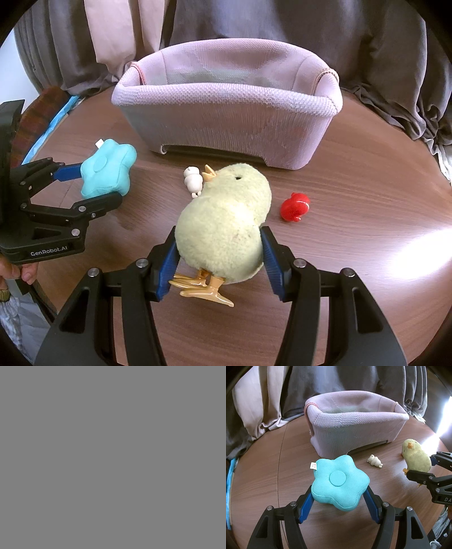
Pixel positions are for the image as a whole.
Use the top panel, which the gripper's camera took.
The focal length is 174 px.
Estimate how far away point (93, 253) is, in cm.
15.3
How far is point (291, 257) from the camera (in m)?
0.076
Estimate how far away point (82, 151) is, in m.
0.259
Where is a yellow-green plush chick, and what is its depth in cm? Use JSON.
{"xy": [226, 223], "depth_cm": 8.4}
